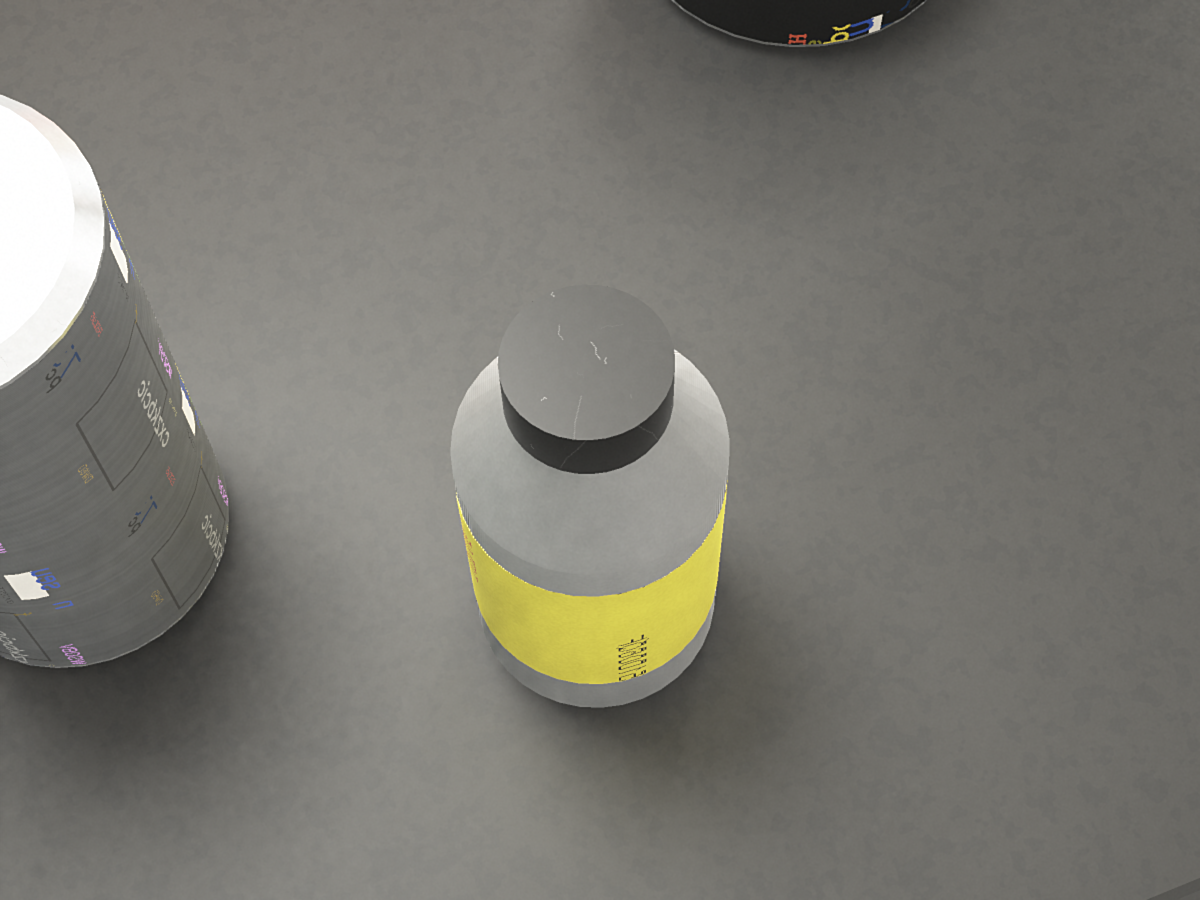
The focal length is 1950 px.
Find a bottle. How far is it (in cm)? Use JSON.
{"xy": [592, 498], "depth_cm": 33.9}
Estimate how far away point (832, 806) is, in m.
0.402
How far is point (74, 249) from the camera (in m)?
0.322
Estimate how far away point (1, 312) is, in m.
0.316
